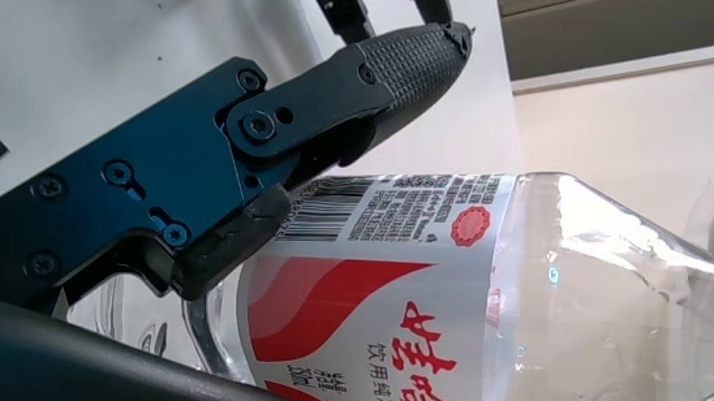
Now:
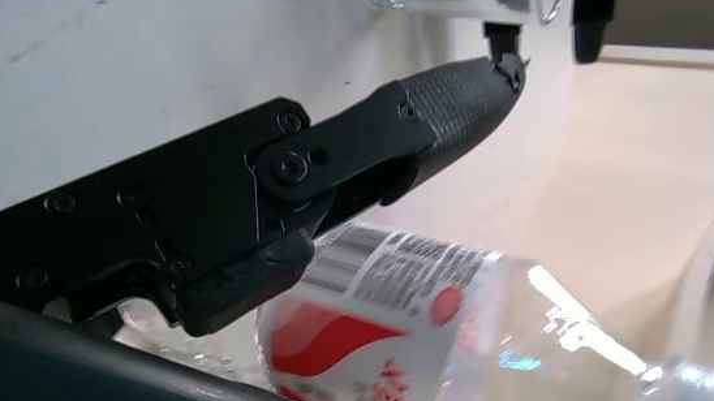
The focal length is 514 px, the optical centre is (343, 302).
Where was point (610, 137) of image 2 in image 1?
[568, 156]
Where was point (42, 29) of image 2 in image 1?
out of view
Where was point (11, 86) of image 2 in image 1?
out of view
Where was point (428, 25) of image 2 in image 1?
[262, 31]
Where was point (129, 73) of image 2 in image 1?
out of view
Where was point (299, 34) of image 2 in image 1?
[68, 23]
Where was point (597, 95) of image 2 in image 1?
[547, 122]
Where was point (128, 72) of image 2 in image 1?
out of view
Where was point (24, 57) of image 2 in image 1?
out of view
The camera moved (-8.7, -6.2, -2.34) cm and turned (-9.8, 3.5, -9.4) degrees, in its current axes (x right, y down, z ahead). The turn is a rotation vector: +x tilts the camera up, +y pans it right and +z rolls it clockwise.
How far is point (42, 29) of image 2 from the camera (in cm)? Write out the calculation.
Same point in image 1: out of view, so can't triangulate
Depth by eye ≈ 12.4 cm
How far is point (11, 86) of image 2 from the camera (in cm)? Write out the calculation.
Same point in image 1: out of view, so can't triangulate
Depth by eye ≈ 12.2 cm
